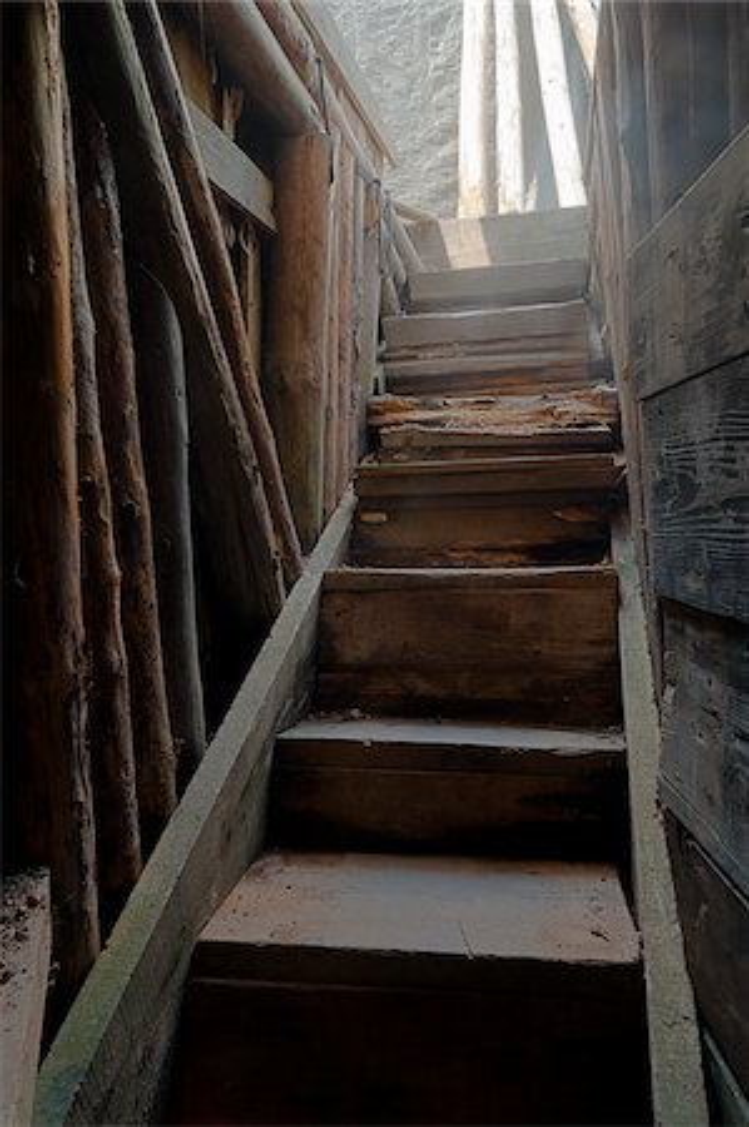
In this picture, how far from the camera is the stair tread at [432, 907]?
Around 1.92 m.
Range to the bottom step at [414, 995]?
1.77 m, roughly.
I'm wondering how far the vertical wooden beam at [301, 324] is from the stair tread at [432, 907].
It's about 1.58 m.
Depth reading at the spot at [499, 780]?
Maybe 2.17 m.
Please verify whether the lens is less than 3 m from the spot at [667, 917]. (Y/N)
Y
